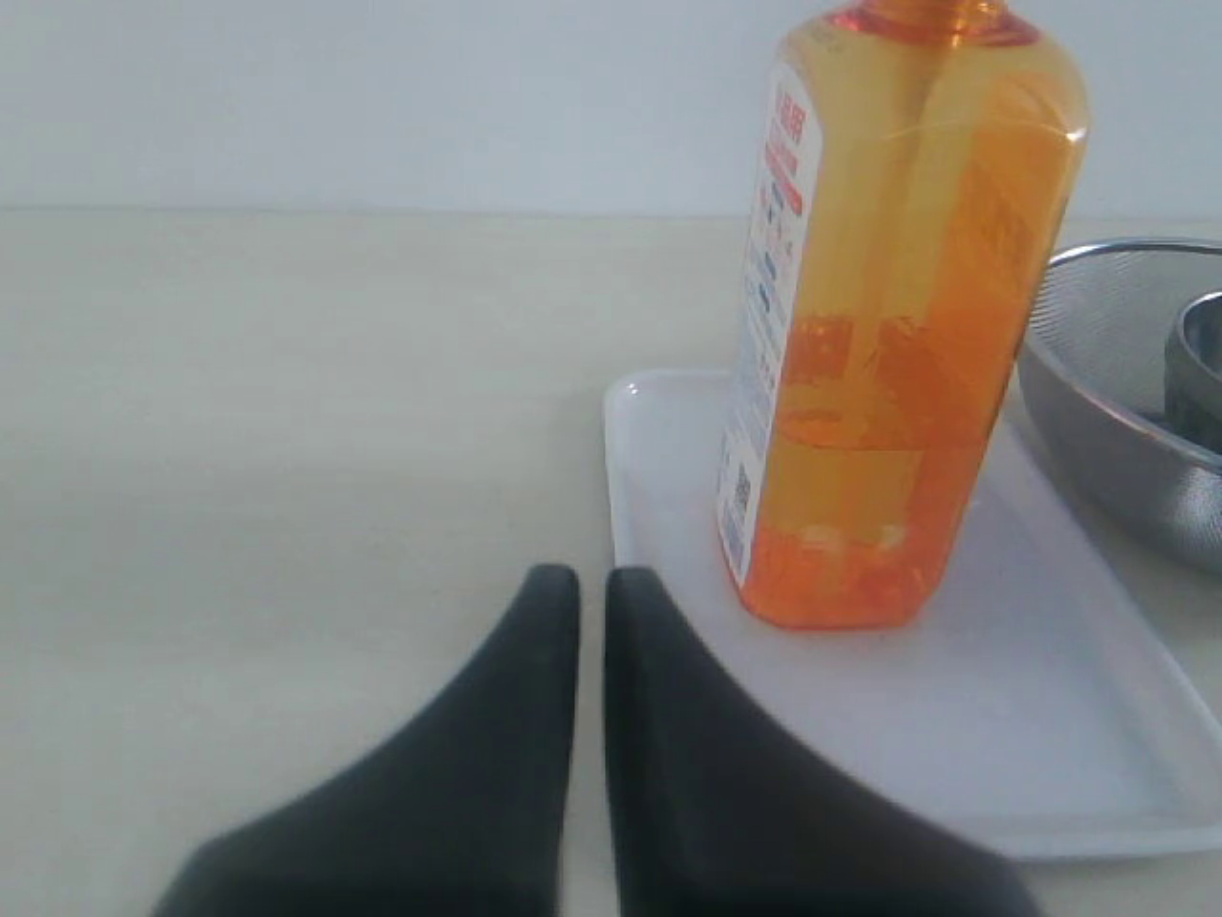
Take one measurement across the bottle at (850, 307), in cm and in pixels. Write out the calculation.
Physical size ≈ 8.7 cm
Endpoints: (746, 292), (1021, 333)
Size in the image = √((1021 − 746)² + (333 − 292)²) = 278 px
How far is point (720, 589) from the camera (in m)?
0.374
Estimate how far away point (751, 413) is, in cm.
32.9
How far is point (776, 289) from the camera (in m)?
0.294
